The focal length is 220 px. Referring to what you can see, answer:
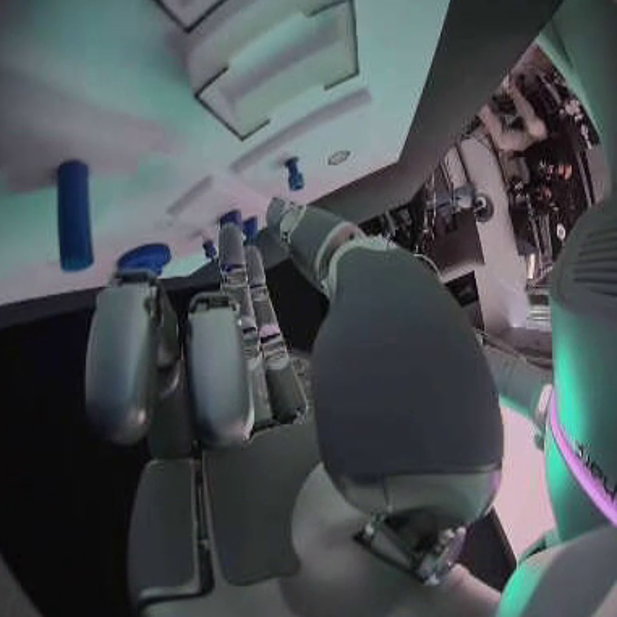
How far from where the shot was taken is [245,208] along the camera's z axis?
21.3cm

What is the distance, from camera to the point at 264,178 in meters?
0.17

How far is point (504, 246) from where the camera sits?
2.08m

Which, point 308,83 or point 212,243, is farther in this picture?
point 212,243

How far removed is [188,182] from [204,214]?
0.05m

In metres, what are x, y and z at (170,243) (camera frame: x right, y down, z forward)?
(-0.158, -0.058, 0.217)

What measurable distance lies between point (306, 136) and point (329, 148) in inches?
1.38

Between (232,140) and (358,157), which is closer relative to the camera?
(232,140)

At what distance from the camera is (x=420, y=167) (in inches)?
12.70

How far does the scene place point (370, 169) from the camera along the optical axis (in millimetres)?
256

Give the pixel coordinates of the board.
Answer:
[75, 214]

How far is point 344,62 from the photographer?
72 millimetres

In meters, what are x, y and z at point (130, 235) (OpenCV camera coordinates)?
(-0.166, -0.052, 0.158)

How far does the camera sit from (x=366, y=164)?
235 mm

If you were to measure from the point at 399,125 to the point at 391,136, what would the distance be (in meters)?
0.02

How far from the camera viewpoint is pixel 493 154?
6.193 feet

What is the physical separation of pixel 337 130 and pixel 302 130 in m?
0.03

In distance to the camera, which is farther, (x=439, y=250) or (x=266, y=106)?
(x=439, y=250)
